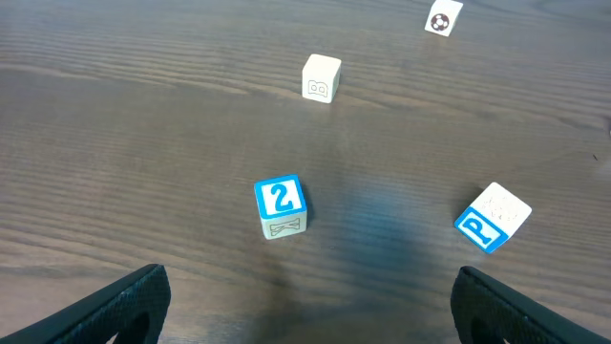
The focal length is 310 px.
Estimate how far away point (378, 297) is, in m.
0.197
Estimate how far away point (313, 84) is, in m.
0.288
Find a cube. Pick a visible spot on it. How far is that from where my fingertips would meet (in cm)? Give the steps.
Where the fingertips would meet: at (304, 282), depth ≈ 9.5 cm
Cube: at (497, 213), depth ≈ 20.0 cm
Forward = object depth − fingertip depth = 20.0 − 9.5 = 10.5 cm
Right of the fingertips ≈ 12.5 cm
Down from the fingertips ≈ -0.7 cm
Total distance = √(forward² + right² + down²) = √(10.5² + 12.5² + (-0.7)²) = 16.3 cm
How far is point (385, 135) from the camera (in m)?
0.278
